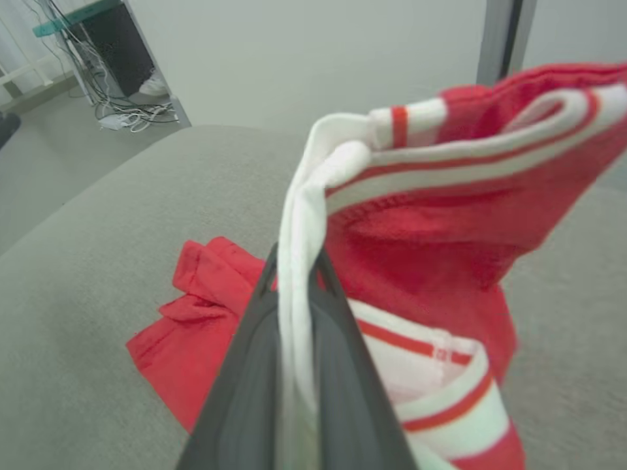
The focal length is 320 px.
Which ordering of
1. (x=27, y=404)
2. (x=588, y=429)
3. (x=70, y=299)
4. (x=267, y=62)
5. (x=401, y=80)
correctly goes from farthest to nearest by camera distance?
(x=267, y=62) → (x=401, y=80) → (x=70, y=299) → (x=27, y=404) → (x=588, y=429)

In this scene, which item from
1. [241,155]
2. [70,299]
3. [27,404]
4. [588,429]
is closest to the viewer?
[588,429]

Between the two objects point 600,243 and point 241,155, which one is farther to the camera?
point 241,155

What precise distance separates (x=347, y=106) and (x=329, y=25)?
0.566ft

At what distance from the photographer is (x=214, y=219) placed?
14.34 inches

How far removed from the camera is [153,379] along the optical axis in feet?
0.797

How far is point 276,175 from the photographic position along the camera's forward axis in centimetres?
41.4

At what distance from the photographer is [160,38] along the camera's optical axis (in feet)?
3.287

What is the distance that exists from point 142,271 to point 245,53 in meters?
0.734

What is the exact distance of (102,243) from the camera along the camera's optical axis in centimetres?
36.7

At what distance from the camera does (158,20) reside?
95.1 cm

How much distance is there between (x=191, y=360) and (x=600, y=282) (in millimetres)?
316

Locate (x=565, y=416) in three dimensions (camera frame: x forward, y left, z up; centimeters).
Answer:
(18.5, -14.6, -10.5)

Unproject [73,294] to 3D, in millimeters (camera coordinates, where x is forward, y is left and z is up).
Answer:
(319, 249, -62)

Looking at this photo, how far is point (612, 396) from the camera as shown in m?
0.188

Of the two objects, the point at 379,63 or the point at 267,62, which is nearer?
the point at 379,63

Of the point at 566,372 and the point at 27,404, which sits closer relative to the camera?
the point at 566,372

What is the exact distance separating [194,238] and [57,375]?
0.170m

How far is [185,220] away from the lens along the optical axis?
369mm

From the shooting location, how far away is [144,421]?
22.6cm

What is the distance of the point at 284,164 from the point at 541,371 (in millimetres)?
348

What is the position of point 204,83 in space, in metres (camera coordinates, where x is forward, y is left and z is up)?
(1.019, 0.356, 0.495)

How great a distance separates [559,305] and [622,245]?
0.317ft
